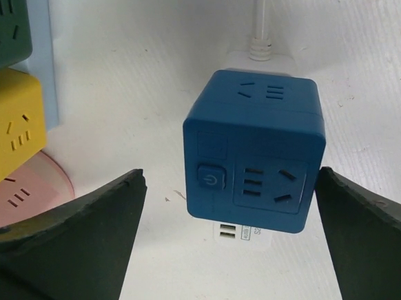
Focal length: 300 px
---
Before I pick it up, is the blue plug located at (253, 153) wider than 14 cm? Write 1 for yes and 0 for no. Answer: 0
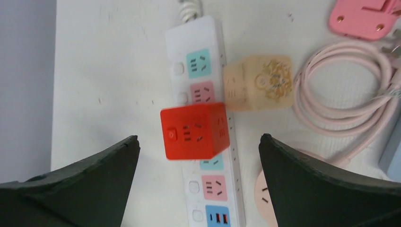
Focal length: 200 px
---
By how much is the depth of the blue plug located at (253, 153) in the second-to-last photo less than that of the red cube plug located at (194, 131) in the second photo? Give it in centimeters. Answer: 9.0 cm
